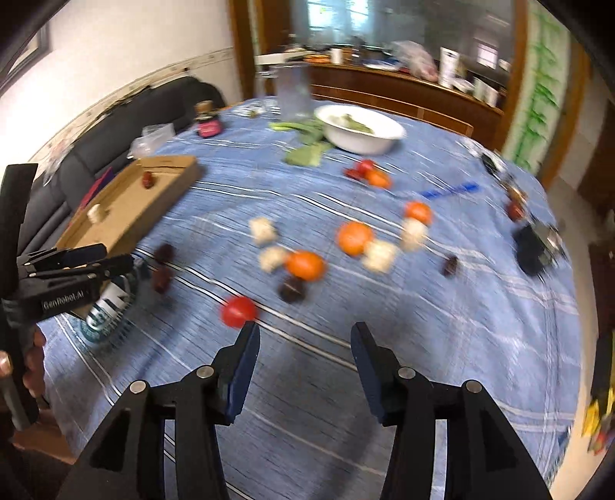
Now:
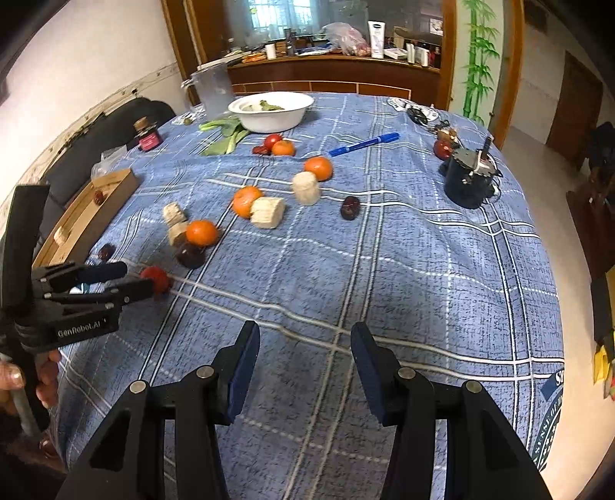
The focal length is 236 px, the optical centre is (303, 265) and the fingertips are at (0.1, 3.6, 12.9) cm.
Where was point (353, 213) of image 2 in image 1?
[452, 272]
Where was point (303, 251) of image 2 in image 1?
[411, 305]
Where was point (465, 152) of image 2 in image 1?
[540, 226]
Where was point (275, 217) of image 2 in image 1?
[387, 265]
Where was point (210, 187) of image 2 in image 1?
[301, 205]
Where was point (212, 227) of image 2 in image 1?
[320, 261]
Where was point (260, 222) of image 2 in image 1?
[371, 266]
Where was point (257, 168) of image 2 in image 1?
[353, 196]
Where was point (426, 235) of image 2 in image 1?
[503, 302]
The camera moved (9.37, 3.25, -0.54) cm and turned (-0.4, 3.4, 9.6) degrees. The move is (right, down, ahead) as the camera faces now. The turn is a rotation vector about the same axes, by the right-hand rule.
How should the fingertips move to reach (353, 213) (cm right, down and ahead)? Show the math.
Match in image 1: (452, 272)
Lens distortion: too large to triangulate
Estimated depth ≈ 22.5 cm
Right of the camera ≈ 4.9 cm
Down from the camera ≈ -5.1 cm
From the fingertips = (right, down, depth) - fingertips = (4.9, -5.1, 22.5) - (0.1, 3.6, 12.9) = (4.8, -8.7, 9.6) cm
Between the fingers? no
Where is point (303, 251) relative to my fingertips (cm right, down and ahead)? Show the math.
Match in image 1: (411, 305)
Lens distortion: too large to triangulate
Estimated depth ≈ 21.3 cm
Right of the camera = (x - centre x) × depth / focal length = (303 - 303) × 21.3 / 236 = 0.0 cm
Down from the camera = (y - centre y) × depth / focal length = (251 - 265) × 21.3 / 236 = -1.3 cm
From the fingertips = (right, down, depth) - fingertips = (0.0, -1.3, 21.3) - (0.1, 3.6, 12.9) = (-0.1, -4.9, 8.4) cm
Between the fingers? no
